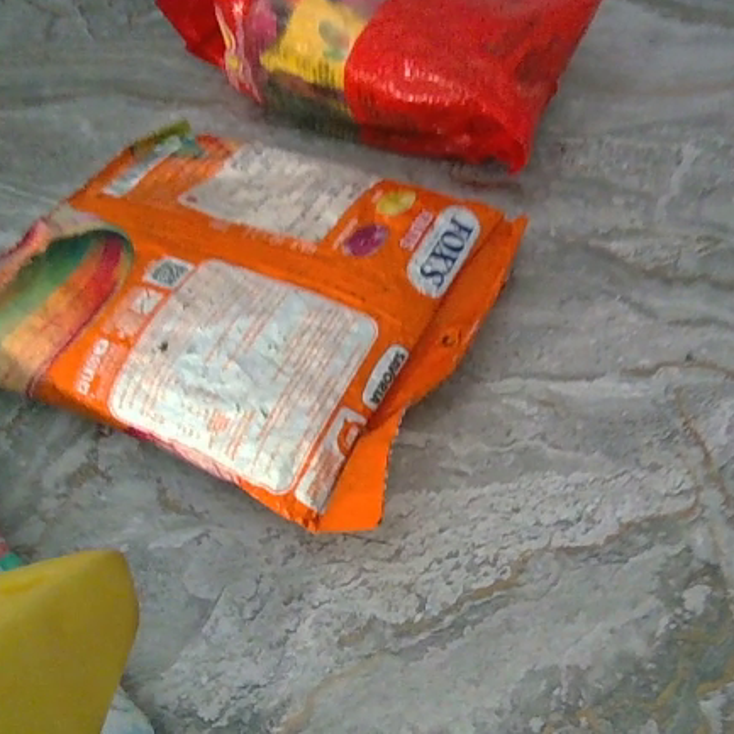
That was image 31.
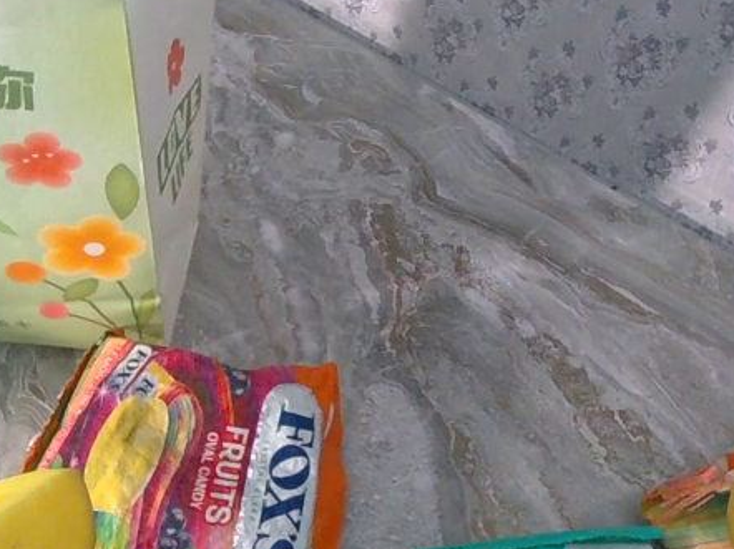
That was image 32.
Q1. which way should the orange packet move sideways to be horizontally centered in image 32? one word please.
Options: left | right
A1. left

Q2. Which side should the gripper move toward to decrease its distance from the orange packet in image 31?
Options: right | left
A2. left

